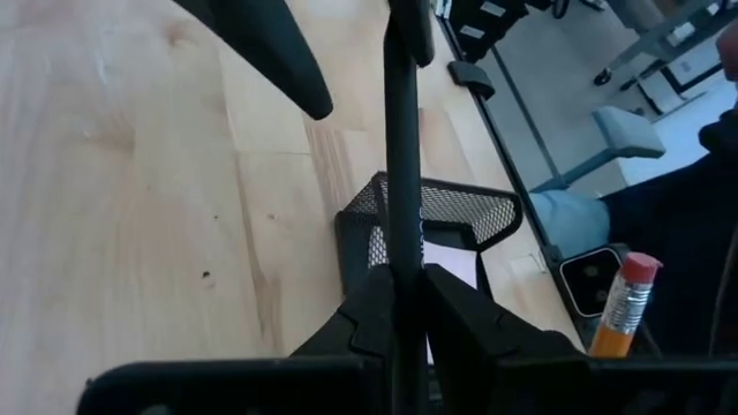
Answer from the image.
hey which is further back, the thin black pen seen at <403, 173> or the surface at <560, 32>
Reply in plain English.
Depth comparison of the thin black pen seen at <403, 173> and the surface at <560, 32>: the farther is the surface at <560, 32>.

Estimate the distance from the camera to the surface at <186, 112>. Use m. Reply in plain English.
The surface at <186, 112> has a depth from the camera of 0.20 m.

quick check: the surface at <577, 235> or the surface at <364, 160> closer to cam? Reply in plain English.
Of the surface at <577, 235> and the surface at <364, 160>, nearest the camera position is the surface at <364, 160>.

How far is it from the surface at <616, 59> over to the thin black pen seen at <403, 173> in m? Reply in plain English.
From the surface at <616, 59> to the thin black pen seen at <403, 173> it is 4.01 m.

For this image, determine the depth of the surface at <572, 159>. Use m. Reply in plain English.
The scene depth at the surface at <572, 159> is 2.26 m.

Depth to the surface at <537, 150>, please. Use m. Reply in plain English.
In camera coordinates, the surface at <537, 150> has a depth of 2.11 m.

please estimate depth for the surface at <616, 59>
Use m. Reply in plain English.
The surface at <616, 59> sits 3.23 m from the camera.

